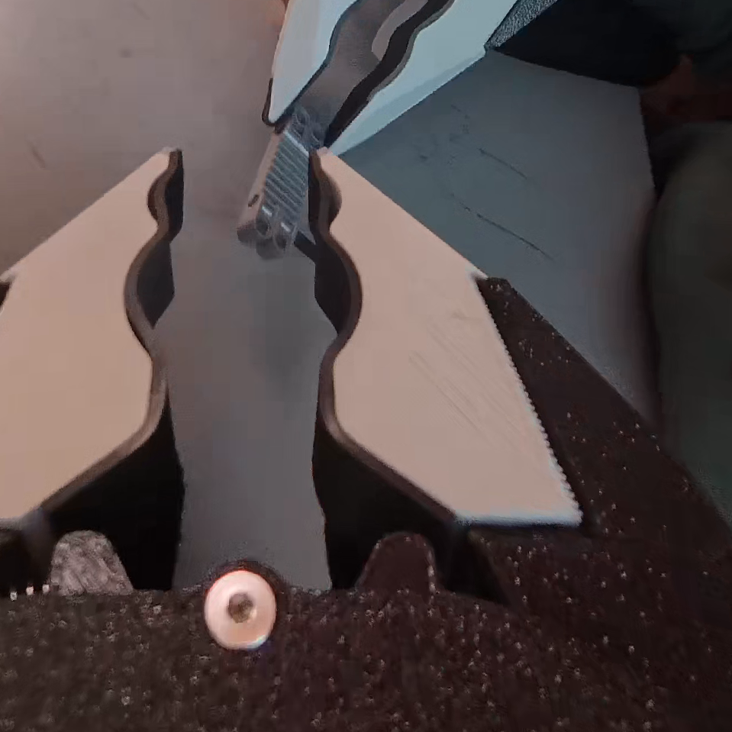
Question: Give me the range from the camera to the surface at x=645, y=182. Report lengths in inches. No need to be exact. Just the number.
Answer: 13

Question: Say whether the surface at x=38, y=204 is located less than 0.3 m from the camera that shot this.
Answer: Yes

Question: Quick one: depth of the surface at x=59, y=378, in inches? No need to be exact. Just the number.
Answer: 3

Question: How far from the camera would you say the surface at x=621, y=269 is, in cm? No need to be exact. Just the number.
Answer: 30

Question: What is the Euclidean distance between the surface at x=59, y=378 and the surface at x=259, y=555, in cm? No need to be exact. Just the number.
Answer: 11

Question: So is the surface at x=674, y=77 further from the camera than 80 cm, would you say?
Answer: No

